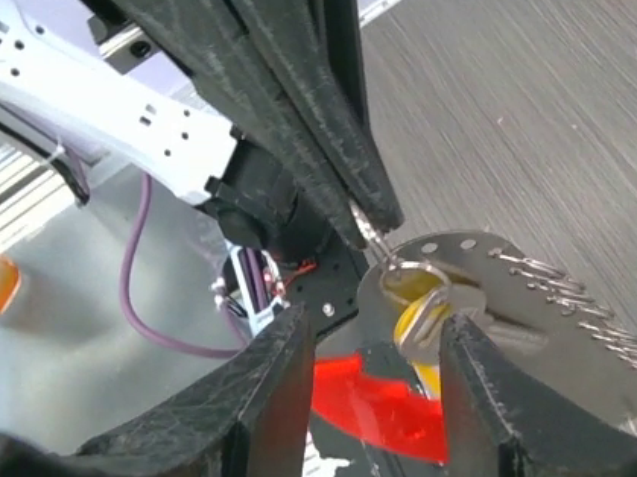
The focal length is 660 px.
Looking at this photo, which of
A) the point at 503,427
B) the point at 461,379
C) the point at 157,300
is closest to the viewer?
the point at 503,427

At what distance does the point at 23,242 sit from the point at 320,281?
466 millimetres

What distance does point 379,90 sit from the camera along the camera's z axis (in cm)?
68.3

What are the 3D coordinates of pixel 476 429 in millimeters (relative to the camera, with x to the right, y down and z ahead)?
(22, 27, 91)

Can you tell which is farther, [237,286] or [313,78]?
[237,286]

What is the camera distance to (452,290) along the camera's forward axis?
16.2 centimetres

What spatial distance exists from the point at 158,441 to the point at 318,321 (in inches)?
19.95

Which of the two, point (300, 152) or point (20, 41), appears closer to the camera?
point (300, 152)

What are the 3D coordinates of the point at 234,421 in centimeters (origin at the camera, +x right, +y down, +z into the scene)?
(-1.1, 2.4, 8.6)

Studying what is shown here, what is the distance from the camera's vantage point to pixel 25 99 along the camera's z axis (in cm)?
46.0

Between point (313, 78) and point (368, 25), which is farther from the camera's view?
point (368, 25)

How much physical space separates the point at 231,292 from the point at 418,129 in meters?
0.242

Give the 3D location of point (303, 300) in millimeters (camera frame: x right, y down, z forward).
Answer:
(-12, 56, 600)

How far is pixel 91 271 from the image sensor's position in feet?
2.566

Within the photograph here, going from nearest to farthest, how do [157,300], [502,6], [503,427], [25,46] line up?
[503,427]
[25,46]
[502,6]
[157,300]

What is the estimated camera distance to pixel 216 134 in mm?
510

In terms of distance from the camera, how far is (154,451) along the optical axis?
2.94 inches

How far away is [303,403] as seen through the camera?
0.449 feet

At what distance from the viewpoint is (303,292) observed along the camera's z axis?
602mm

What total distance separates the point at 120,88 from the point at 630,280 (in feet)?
1.298

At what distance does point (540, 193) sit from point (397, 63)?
0.766ft

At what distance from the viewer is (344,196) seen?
0.480 ft

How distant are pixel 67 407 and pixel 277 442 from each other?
66.3 centimetres
